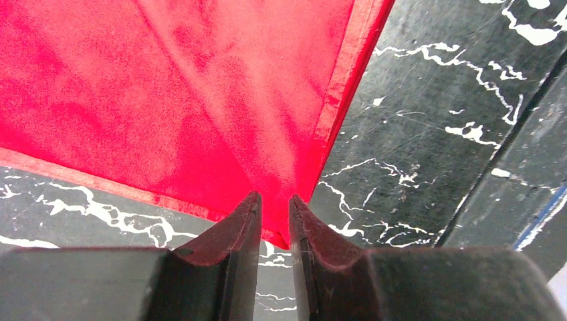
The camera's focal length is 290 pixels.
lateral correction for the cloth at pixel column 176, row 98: left
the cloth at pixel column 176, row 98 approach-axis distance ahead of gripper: 50 mm
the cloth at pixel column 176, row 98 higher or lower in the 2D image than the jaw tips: higher
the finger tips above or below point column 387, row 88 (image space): below
